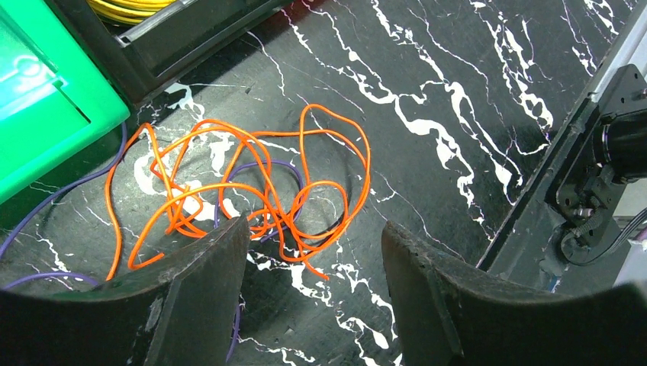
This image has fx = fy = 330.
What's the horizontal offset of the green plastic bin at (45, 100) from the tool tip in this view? left by 3.9 inches
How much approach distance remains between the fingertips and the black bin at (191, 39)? 2.6 inches
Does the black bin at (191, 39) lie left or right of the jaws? left
